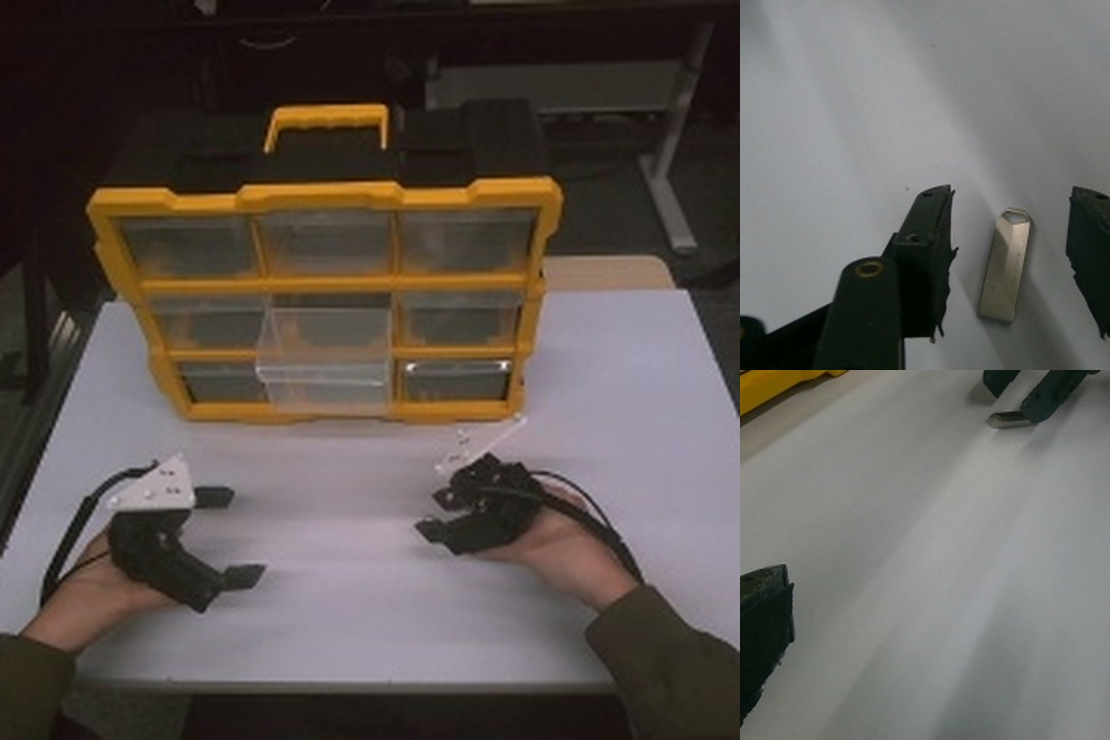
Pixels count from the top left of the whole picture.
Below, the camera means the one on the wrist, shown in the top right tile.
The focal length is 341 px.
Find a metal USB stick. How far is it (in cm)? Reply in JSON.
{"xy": [1006, 266], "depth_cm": 11.7}
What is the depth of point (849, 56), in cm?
16.3
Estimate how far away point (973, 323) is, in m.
0.113
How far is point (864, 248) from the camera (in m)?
0.125
